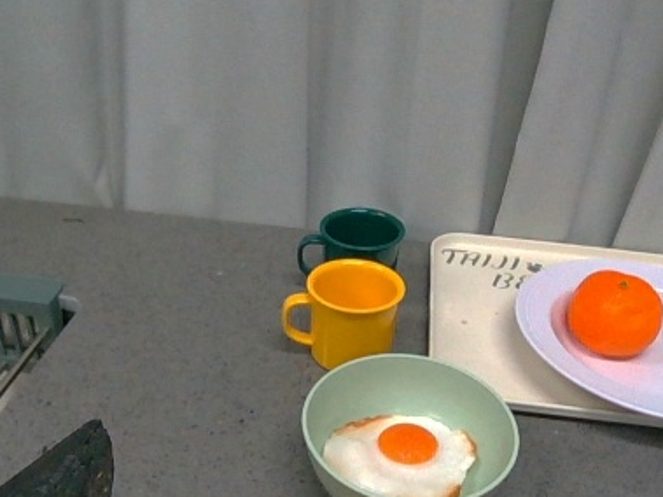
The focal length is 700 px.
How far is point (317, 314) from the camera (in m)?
0.54
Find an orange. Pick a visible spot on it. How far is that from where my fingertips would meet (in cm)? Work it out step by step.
Where the fingertips would meet: pixel (403, 447), depth ≈ 10.2 cm
Orange: pixel (616, 310), depth ≈ 55.3 cm
Ahead = object depth - fingertip depth = 55.3 - 10.2 = 45.1 cm
Right of the fingertips ≈ 21.5 cm
Down from the fingertips ≈ -2.6 cm
Distance = √(ahead² + right² + down²) = √(45.1² + 21.5² + (-2.6)²) = 50.0 cm
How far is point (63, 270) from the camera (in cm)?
68.1
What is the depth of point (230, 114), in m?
0.71
